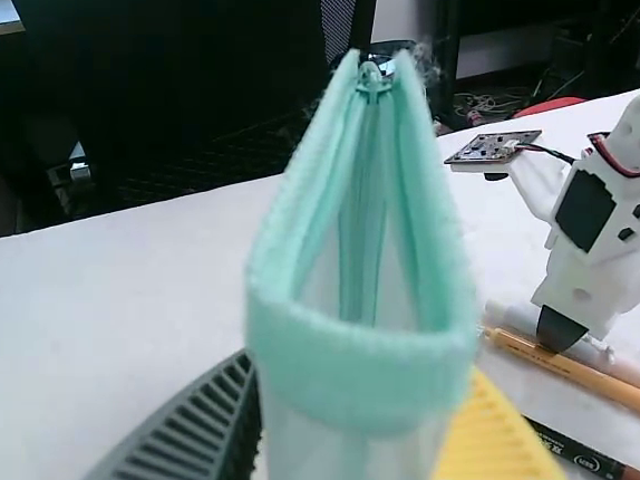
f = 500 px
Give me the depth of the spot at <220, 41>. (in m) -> 0.76m.
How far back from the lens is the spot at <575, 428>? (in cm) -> 29cm.
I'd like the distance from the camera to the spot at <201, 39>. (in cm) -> 75cm.
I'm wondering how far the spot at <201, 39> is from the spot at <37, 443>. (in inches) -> 24in.
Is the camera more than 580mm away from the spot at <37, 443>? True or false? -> False.
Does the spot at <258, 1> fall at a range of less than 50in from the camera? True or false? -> True.
